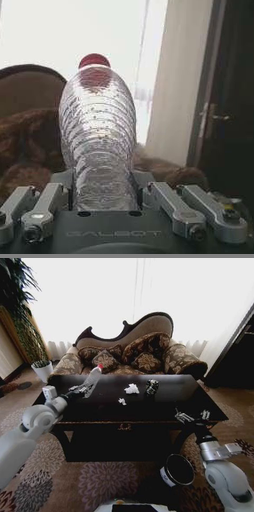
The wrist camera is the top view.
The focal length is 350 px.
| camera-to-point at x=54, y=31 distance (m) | 2.60 |
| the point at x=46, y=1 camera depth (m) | 2.51 |
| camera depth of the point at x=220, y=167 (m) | 2.52 |
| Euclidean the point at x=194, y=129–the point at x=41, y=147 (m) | 1.17 |
